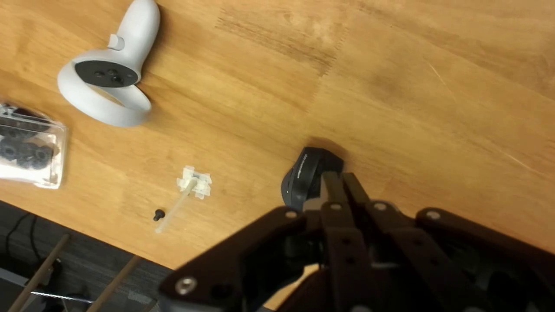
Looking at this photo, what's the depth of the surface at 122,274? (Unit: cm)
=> 140.4cm
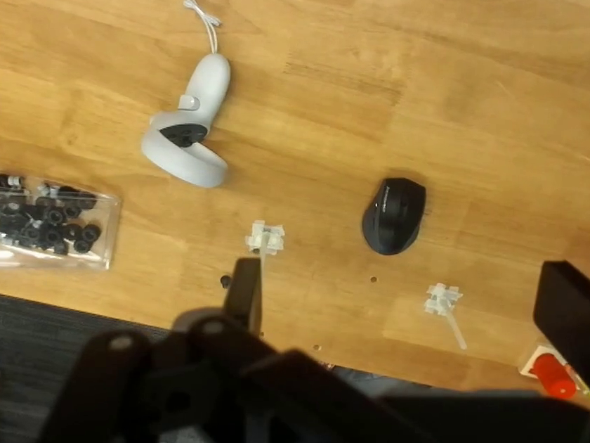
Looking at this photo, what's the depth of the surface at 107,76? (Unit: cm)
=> 55.8cm
